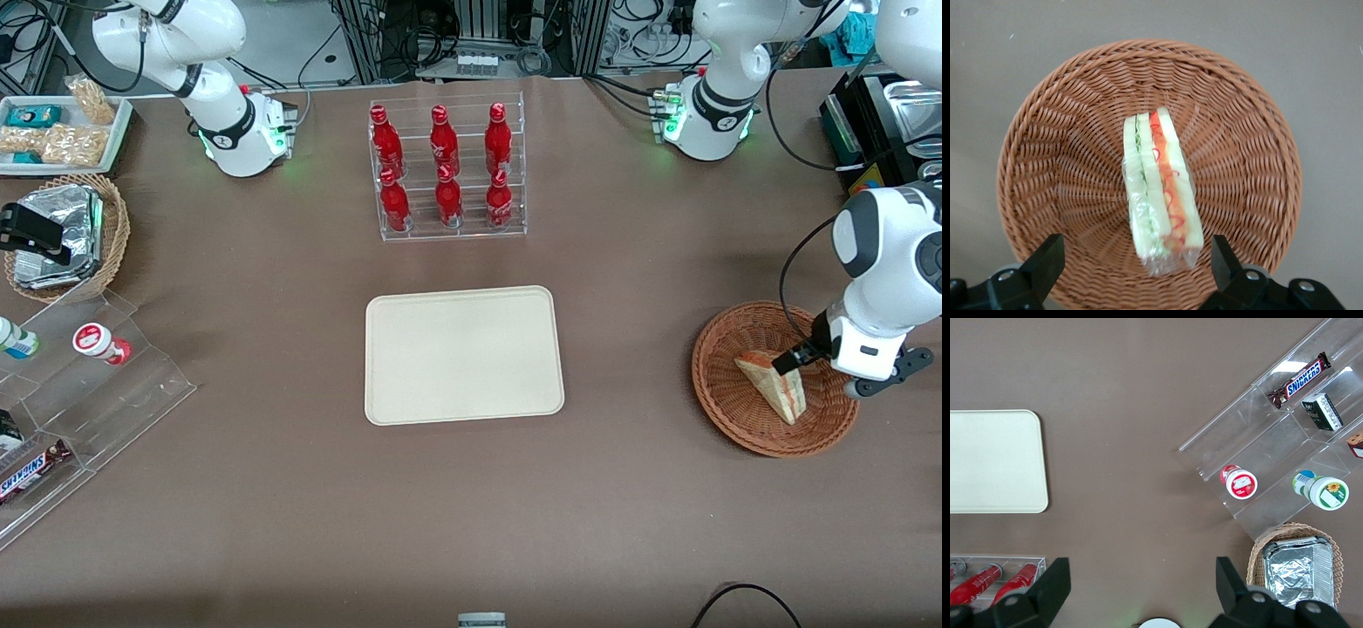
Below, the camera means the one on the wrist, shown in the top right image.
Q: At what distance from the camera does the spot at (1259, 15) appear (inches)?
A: That's 11 in.
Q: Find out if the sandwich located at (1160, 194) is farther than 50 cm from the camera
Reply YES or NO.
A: NO
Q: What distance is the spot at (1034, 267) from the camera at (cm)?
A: Maybe 11 cm.
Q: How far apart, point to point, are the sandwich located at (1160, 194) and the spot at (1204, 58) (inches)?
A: ~5 in
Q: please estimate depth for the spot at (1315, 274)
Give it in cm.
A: Somewhere near 30 cm.
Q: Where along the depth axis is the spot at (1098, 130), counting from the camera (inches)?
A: Looks like 11 in.
